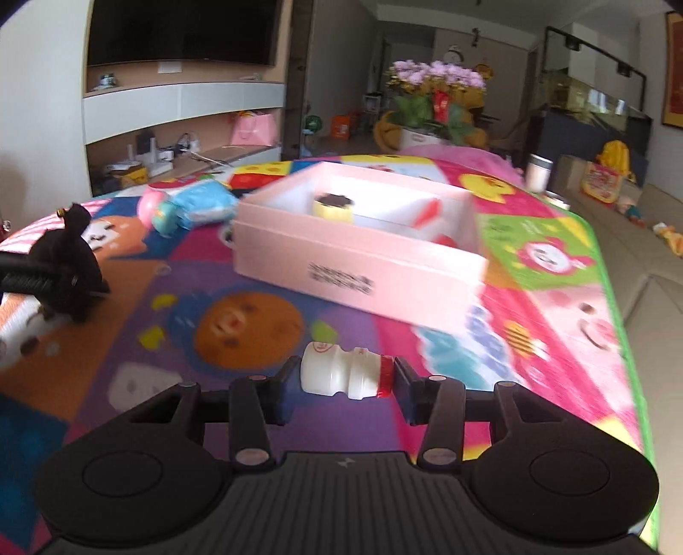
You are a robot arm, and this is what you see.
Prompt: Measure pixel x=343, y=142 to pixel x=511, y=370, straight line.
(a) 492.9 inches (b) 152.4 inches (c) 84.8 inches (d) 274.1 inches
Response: (b)

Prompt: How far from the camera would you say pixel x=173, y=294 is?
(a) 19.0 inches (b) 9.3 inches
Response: (b)

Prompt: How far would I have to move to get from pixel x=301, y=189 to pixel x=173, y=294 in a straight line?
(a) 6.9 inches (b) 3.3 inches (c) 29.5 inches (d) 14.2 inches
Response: (a)

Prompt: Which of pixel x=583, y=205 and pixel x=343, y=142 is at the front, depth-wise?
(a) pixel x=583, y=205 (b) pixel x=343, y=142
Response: (a)

